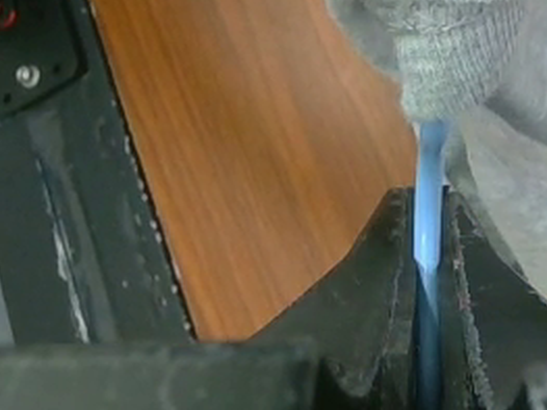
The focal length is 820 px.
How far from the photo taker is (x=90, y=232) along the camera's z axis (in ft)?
1.698

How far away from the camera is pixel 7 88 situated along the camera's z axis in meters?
0.555

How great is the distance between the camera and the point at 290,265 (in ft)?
1.496

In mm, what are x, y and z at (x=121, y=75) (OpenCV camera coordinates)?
(-92, -80, 526)

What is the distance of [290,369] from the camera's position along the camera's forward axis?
37 mm

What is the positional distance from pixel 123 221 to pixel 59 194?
50 millimetres

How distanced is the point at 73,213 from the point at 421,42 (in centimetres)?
45.2

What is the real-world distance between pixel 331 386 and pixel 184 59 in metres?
0.475

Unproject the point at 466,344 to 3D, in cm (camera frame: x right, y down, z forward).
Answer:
(1.9, 1.4, 8.0)

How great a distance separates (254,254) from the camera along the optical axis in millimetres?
467

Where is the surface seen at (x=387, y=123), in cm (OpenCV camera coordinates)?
(6.1, -4.3, 43.6)

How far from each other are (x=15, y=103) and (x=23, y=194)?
0.192ft

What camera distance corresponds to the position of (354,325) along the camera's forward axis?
8.7 cm

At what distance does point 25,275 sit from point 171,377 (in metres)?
0.518

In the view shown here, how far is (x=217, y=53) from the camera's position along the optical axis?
0.493m

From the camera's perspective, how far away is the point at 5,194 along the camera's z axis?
1.802 feet

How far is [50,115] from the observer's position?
54.2cm
